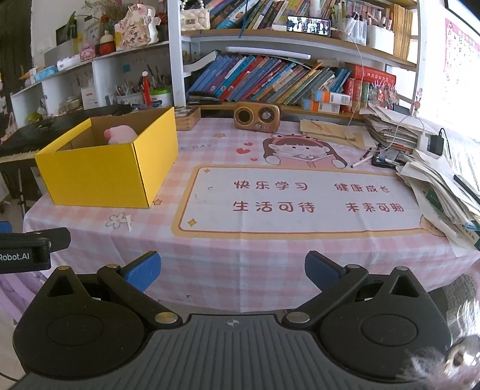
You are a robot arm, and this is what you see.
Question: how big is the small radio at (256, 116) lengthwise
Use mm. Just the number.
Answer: 139

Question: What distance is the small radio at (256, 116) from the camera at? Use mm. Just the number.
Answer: 622

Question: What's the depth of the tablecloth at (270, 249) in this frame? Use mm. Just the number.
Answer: 293

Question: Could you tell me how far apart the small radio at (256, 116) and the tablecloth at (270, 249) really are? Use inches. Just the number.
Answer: 17.8

